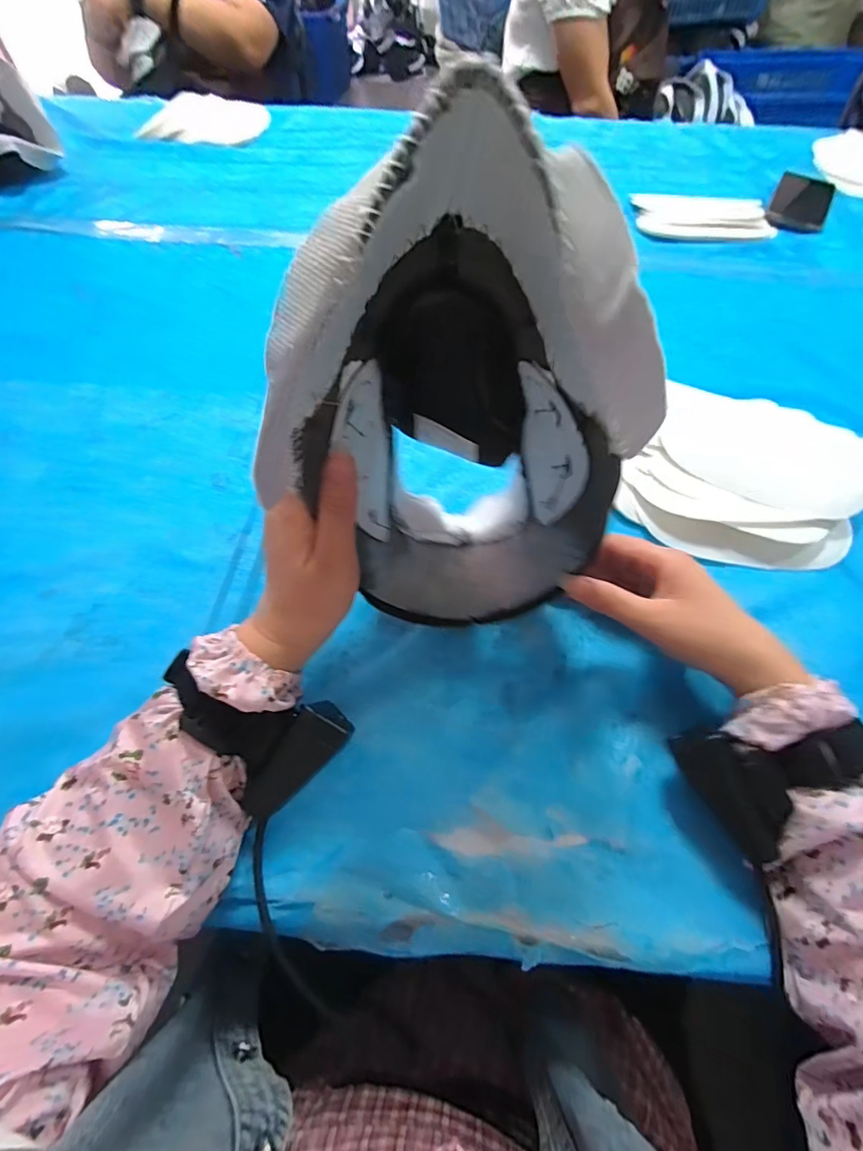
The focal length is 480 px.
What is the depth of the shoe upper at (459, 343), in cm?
25.5
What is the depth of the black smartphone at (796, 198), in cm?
67.5
